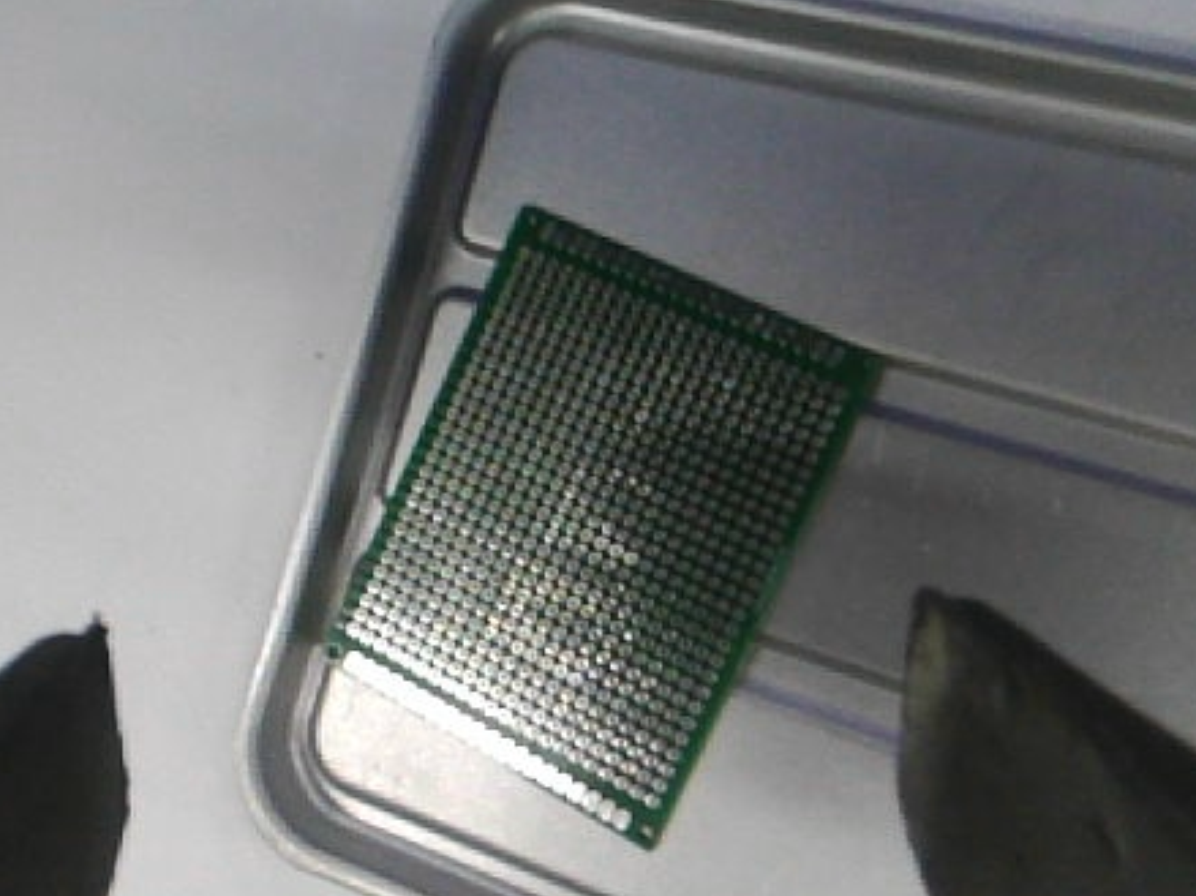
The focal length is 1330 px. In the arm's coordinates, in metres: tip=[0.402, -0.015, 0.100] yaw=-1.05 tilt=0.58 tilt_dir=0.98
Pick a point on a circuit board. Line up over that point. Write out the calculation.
Circuit board: at (568, 573)
Going straight down, the gripper lands at: (659, 648)
Offset right in the image ≈ -0.013 m
Offset up in the image ≈ 0.011 m
Image right, in the arm's axes = (cos(yaw), sin(yaw)) = (cos(-1.05), sin(-1.05)) = (0.498, -0.867)
Image up, in the arm's axes = (-sin(yaw), cos(yaw)) = (0.867, 0.498)
Move = offset right * image right + offset up * image up = -0.013 * (0.498, -0.867) + 0.011 * (0.867, 0.498) = (0.003, 0.017) m
New position = tip + move = (0.402, -0.015) + (0.003, 0.017) = (0.405, 0.002) m
Length of the move = sqrt(0.003^2 + 0.017^2) = 0.017 m
Lined up already (within 0.02 m)? 0.017 < 0.02, so yes
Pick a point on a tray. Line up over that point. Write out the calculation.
Tray: at (1096, 243)
Going straight down, the gripper lands at: (659, 648)
Offset right in the image ≈ 0.061 m
Offset up in the image ≈ 0.052 m
Image right, in the arm's axes = (cos(yaw), sin(yaw)) = (cos(-1.05), sin(-1.05)) = (0.498, -0.867)
Image up, in the arm's axes = (-sin(yaw), cos(yaw)) = (0.867, 0.498)
Move = offset right * image right + offset up * image up = 0.061 * (0.498, -0.867) + 0.052 * (0.867, 0.498) = (0.075, -0.027) m
New position = tip + move = (0.402, -0.015) + (0.075, -0.027) = (0.477, -0.042) m
Length of the move = sqrt(0.075^2 + (-0.027)^2) = 0.080 m
Lined up already (within 0.02 m)? 0.080 >= 0.02, so no
